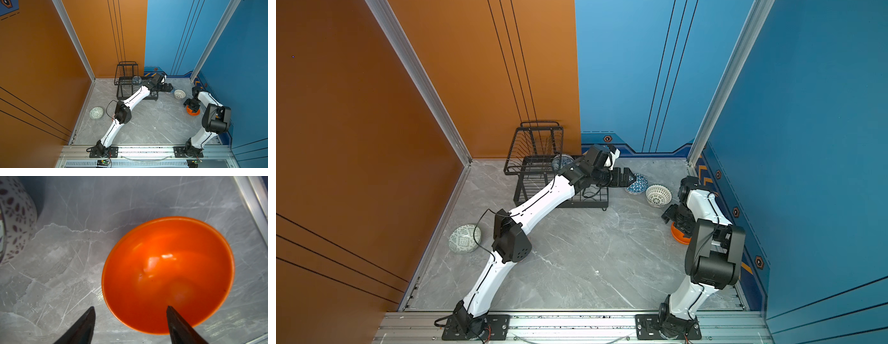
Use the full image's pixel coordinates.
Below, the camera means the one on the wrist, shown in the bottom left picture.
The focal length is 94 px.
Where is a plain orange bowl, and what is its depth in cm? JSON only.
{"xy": [168, 275], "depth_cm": 12.3}
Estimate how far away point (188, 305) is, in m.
0.108
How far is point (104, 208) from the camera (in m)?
0.114
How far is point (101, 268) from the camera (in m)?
0.141
